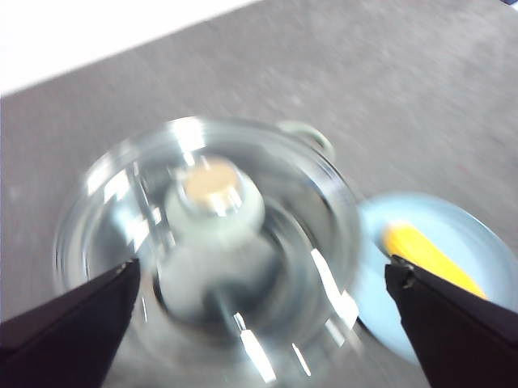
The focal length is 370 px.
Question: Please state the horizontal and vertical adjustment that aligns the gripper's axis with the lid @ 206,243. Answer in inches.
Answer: Left 1.7 inches, then down 2.3 inches.

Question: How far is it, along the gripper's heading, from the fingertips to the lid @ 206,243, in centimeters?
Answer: 13.0 centimeters.

